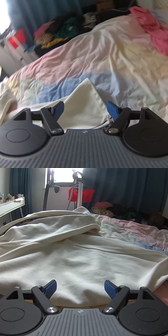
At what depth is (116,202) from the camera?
1.505 m

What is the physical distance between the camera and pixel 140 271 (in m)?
0.276

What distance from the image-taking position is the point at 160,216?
1234 mm

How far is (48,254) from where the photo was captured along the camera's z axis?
0.282m

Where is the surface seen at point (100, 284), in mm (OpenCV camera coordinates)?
(41, 79, 224)

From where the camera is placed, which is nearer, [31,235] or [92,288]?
[92,288]

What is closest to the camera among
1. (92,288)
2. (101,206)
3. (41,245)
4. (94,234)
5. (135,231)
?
(92,288)

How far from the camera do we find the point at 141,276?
261 mm

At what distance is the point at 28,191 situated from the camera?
4.317 ft

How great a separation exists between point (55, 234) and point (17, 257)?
152mm

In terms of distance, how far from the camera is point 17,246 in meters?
0.267

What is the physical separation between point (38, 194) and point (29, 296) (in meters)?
1.965

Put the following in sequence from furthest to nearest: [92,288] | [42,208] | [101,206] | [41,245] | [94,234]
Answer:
[42,208] > [101,206] > [94,234] > [41,245] > [92,288]

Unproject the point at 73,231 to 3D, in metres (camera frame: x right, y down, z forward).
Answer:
(-0.039, -0.077, 0.371)

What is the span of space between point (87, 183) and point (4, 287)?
168.3 cm

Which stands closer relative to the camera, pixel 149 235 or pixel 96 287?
pixel 96 287

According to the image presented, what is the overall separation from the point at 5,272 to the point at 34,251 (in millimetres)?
113

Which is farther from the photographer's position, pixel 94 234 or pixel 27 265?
pixel 94 234

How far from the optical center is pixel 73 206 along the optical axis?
1.287 m

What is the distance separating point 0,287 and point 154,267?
45.5 cm

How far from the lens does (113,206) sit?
1340mm

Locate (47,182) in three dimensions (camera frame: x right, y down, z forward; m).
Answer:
(-0.665, -1.316, 1.402)

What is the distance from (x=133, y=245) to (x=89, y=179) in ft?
4.806
